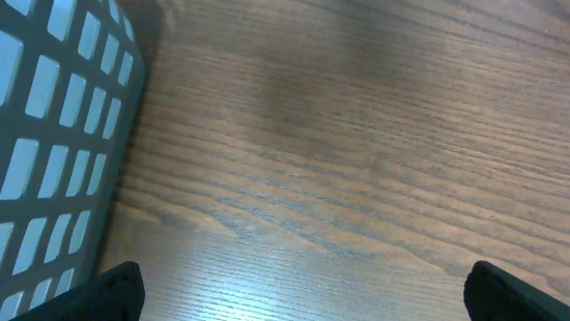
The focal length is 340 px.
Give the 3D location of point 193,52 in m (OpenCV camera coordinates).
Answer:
(-0.074, -0.087, 0.276)

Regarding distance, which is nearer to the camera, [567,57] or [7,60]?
[7,60]

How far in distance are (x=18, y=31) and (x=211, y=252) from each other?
18.0 cm

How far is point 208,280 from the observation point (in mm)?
256

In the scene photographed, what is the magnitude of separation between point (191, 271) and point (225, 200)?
0.059m

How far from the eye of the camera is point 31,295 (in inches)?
6.91

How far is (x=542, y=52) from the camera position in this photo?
0.863 ft

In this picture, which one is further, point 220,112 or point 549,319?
point 220,112

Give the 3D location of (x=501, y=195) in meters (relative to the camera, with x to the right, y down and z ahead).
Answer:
(0.169, 0.027, 0.253)

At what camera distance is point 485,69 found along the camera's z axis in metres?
0.264

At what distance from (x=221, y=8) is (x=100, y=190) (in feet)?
0.551

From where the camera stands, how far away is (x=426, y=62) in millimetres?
267

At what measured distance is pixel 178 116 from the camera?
271 millimetres

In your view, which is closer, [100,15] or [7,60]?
[7,60]

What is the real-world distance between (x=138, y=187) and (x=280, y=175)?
0.110m

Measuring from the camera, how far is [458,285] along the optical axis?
248 mm

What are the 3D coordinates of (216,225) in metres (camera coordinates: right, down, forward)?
(-0.052, 0.049, 0.260)

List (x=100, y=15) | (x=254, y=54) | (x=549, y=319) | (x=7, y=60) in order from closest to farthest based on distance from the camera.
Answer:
(x=549, y=319)
(x=7, y=60)
(x=100, y=15)
(x=254, y=54)

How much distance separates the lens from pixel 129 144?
27.0 centimetres

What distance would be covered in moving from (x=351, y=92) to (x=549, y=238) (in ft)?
0.629

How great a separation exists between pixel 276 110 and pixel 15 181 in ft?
0.555

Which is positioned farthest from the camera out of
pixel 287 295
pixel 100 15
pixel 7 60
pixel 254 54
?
pixel 254 54

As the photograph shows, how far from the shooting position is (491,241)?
250 millimetres
